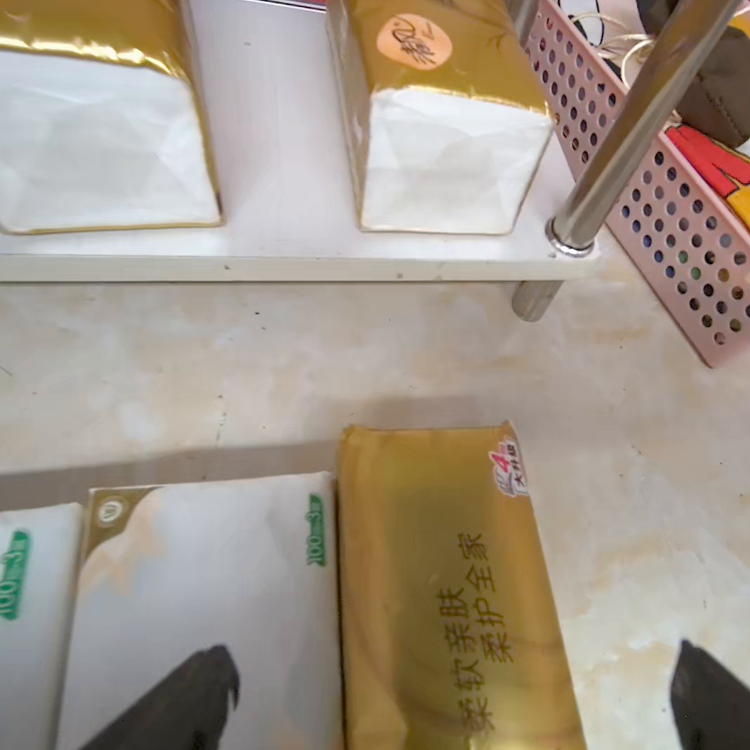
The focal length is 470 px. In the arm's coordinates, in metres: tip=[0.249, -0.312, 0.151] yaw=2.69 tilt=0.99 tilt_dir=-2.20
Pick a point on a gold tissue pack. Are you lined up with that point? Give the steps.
Gold tissue pack: pixel (464, 731)
Going straight down, the gripper lands at: (390, 676)
Offset right in the picture ≈ 0.023 m
Offset up in the picture ≈ -0.015 m
Picture right, in the arm's axes = (cos(yaw), sin(yaw)) = (cos(2.69), sin(2.69)) = (-0.900, 0.436)
Picture up, in the arm's axes = (-sin(yaw), cos(yaw)) = (-0.436, -0.900)
Move = offset right · picture right + offset up · picture up = 0.023 · (-0.900, 0.436) + (-0.015) · (-0.436, -0.900) = (-0.014, 0.024) m
Goal = tip + move = (0.249, -0.312) + (-0.014, 0.024) = (0.235, -0.288) m
Length of the move = √((-0.014)² + 0.024²) = 0.028 m
Lined up (within 0.02 m)? 0.028 ≥ 0.02, so no
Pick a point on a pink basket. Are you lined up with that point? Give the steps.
Pink basket: pixel (716, 280)
Going straight down, the gripper lands at: (390, 676)
Offset right in the picture ≈ 0.219 m
Offset up in the picture ≈ 0.225 m
Picture right, in the arm's axes = (cos(yaw), sin(yaw)) = (cos(2.69), sin(2.69)) = (-0.900, 0.436)
Picture up, in the arm's axes = (-sin(yaw), cos(yaw)) = (-0.436, -0.900)
Move = offset right · picture right + offset up · picture up = 0.219 · (-0.900, 0.436) + 0.225 · (-0.436, -0.900) = (-0.295, -0.107) m
Goal = tip + move = (0.249, -0.312) + (-0.295, -0.107) = (-0.046, -0.419) m
Length of the move = √((-0.295)² + (-0.107)²) = 0.314 m
Lined up (within 0.02 m)? 0.314 ≥ 0.02, so no
